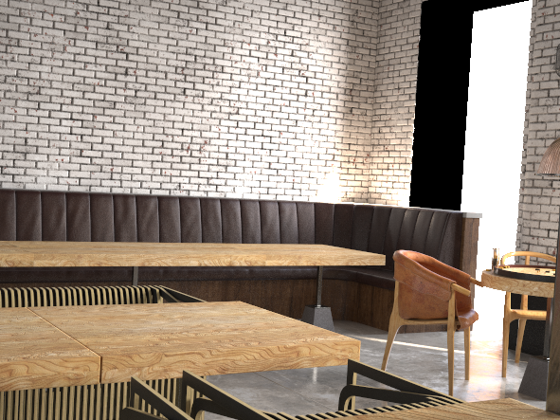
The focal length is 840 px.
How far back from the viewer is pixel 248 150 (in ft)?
29.4

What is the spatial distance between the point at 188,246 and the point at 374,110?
11.7ft

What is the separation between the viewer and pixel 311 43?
9274 millimetres

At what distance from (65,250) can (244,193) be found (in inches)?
125

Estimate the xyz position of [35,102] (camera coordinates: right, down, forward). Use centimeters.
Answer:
(-226, -99, 783)

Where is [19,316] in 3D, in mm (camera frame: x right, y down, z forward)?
(-1018, 415, 3299)

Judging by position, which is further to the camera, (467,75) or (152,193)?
(467,75)

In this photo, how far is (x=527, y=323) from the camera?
7.06 metres

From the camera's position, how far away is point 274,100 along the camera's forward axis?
9.08 meters

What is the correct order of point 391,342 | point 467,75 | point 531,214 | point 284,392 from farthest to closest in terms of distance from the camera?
point 467,75 > point 531,214 > point 391,342 > point 284,392

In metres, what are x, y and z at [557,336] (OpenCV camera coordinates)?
(0.38, 0.17, 1.16)

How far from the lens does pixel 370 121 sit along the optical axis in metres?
9.74

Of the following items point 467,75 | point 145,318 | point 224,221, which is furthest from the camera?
point 467,75

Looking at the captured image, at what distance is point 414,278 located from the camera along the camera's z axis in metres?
5.53

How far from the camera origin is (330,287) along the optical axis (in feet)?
27.4

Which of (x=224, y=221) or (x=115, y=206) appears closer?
(x=115, y=206)

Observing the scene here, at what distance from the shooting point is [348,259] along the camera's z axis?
700cm

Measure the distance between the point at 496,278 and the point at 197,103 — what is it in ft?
13.9

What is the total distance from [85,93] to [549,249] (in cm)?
448

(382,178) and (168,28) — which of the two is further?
(382,178)

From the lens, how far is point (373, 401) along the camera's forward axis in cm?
522

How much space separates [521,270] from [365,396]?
3.14m

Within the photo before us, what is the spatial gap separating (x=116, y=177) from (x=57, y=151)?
624 mm
